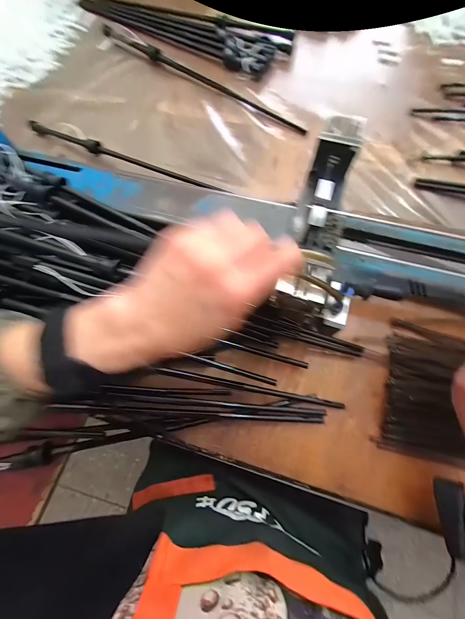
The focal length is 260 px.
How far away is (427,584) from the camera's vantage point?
2.581 feet

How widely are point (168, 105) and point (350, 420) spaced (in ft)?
2.359

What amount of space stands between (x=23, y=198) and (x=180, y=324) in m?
0.407

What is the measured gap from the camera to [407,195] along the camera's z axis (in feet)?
1.553

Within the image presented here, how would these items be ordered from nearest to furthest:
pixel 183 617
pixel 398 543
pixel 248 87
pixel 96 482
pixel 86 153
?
pixel 183 617 → pixel 86 153 → pixel 248 87 → pixel 398 543 → pixel 96 482

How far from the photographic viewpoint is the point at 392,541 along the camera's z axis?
0.865 metres

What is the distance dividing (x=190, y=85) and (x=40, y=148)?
1.178ft

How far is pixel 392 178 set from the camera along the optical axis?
0.489 m

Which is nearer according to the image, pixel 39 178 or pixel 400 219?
pixel 39 178

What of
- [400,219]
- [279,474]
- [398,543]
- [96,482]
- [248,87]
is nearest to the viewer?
[279,474]

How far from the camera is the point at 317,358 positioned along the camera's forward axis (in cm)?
40.7

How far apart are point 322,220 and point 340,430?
289 mm

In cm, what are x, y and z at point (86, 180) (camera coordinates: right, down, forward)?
(-23.8, -21.2, 42.5)

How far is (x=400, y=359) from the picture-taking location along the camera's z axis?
0.375 m

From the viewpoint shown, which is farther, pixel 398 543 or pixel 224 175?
pixel 398 543

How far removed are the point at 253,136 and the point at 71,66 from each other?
48.7 cm

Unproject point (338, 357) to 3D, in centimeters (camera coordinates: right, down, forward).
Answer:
(16.4, 7.4, 40.3)

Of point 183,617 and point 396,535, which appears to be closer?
point 183,617

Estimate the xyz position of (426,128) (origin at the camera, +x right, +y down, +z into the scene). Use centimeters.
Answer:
(39.3, -36.9, 52.8)

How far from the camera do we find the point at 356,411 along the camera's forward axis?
0.378m

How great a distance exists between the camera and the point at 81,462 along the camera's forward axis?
3.253ft

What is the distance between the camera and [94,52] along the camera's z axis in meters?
0.622

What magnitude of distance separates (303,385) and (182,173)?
1.557ft
